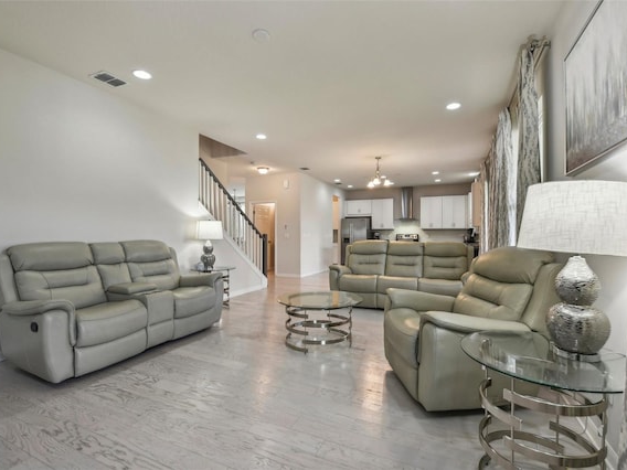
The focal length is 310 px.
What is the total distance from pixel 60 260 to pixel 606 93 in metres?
4.12

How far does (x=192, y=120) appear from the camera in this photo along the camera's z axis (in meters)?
4.45

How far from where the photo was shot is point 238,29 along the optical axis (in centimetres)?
245

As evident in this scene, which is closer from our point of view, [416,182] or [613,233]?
[613,233]

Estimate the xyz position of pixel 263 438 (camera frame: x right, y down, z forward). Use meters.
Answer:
(-0.28, 1.12, 1.74)

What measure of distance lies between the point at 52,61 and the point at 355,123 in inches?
132

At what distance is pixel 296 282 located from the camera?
705cm

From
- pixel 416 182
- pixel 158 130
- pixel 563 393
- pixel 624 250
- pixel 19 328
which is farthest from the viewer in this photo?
pixel 416 182

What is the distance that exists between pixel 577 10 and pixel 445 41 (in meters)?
0.87

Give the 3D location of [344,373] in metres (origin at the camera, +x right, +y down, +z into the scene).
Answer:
(0.26, 1.12, 2.54)

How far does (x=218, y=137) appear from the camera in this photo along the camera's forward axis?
5.10 meters

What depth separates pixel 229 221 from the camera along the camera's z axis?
5976 mm

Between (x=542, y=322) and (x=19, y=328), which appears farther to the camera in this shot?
(x=19, y=328)

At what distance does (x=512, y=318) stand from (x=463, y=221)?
7.94m

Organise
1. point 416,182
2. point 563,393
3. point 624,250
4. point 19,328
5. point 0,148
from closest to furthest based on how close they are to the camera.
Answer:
point 624,250, point 563,393, point 19,328, point 0,148, point 416,182

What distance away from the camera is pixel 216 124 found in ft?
14.8

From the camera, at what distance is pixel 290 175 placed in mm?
7919

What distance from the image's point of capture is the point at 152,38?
2.59 metres

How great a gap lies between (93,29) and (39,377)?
2752mm

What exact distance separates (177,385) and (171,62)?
279cm

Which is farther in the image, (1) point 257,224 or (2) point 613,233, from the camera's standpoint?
(1) point 257,224

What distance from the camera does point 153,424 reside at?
188 cm

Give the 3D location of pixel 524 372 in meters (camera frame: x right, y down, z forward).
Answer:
(0.83, 0.54, 1.21)
